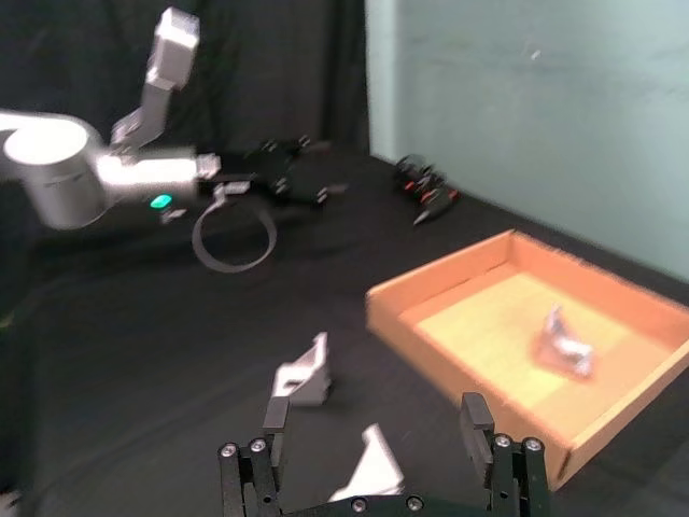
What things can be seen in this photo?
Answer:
Robot arm, open box, white brackets, black gripper fingers, small black and red object
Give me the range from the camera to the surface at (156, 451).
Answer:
Roughly 11.4 in
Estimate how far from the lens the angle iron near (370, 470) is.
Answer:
Roughly 9.5 in
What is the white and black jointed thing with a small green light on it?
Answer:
A robot arm
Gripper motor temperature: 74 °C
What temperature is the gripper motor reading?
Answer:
The gripper motor is reading 74 °C.
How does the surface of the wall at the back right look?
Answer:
It is a mostly plain pale blue-green with a small light mark on it.
